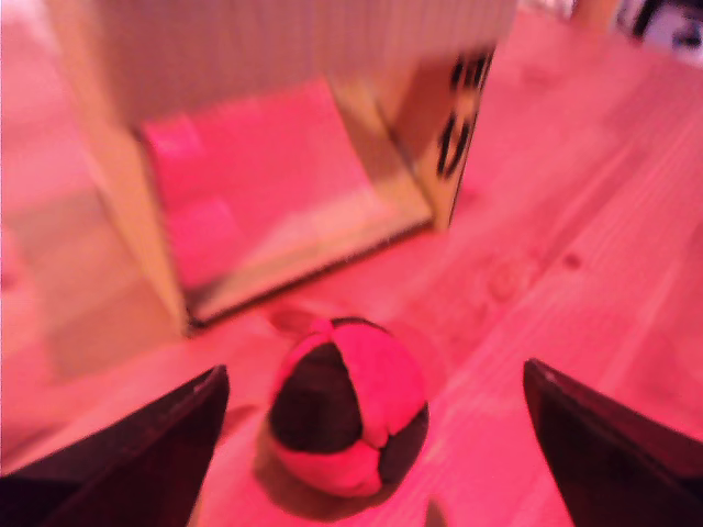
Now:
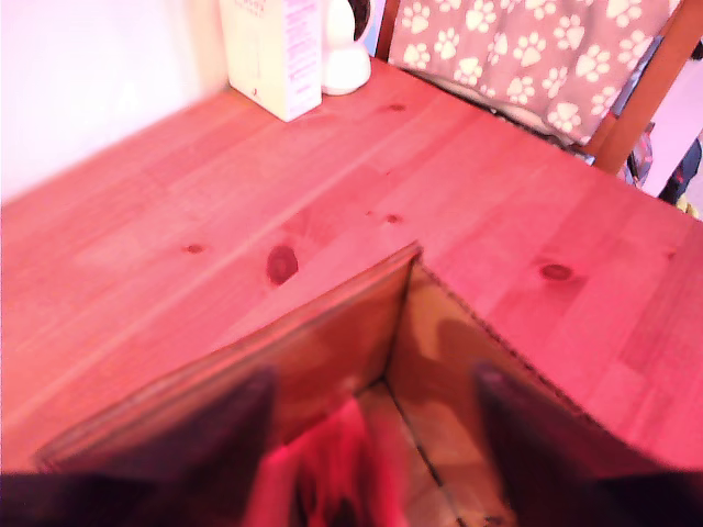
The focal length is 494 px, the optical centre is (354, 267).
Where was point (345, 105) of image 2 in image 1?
out of view
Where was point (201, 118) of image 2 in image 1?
out of view
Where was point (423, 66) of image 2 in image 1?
out of view
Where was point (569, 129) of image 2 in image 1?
out of view
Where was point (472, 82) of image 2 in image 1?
out of view
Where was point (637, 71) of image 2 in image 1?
out of view
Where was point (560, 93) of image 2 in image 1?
out of view
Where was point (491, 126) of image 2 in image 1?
out of view
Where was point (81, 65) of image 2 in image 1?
out of view
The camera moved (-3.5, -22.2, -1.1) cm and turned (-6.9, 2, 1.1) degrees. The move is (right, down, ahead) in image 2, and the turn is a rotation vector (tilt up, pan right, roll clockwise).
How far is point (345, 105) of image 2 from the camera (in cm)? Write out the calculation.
Match in image 1: out of view, so can't triangulate
Depth by eye ≈ 55.3 cm
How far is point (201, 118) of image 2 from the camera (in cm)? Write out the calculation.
Match in image 1: out of view, so can't triangulate
Depth by eye ≈ 52.5 cm
